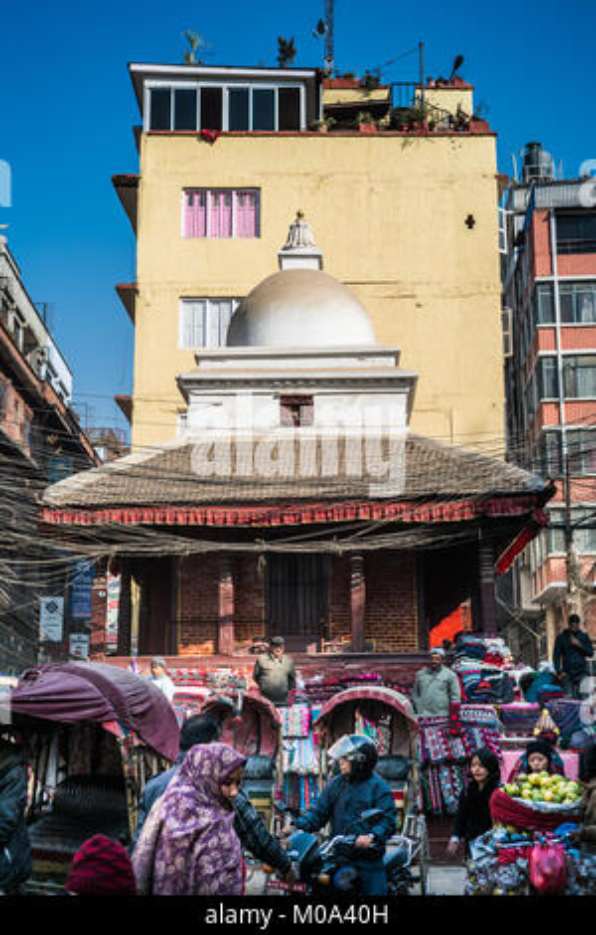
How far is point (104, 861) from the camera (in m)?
5.24
